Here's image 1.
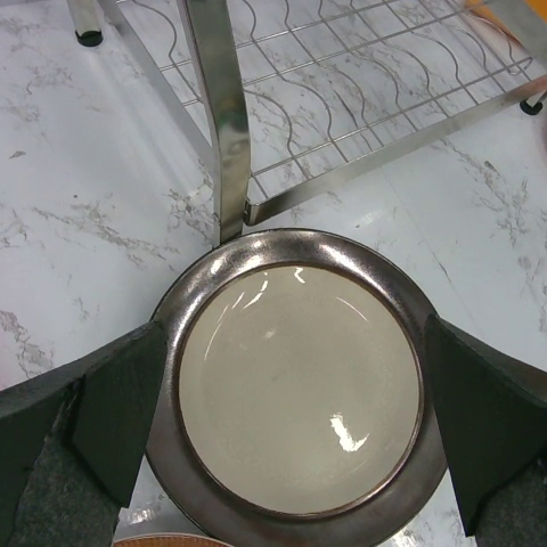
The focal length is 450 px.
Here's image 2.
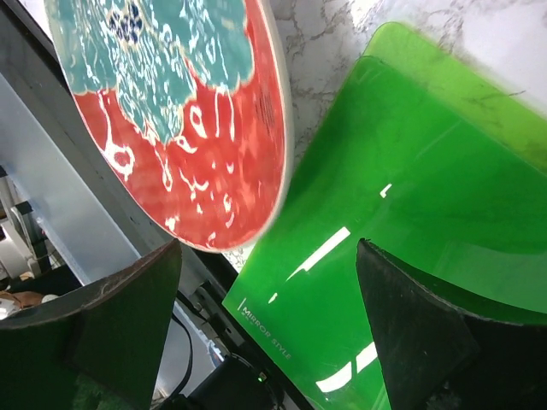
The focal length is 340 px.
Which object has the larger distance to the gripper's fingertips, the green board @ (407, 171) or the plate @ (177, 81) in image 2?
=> the plate
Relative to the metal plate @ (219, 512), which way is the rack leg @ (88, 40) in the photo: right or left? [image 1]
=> left
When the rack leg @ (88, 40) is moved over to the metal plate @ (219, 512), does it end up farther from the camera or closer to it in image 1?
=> closer
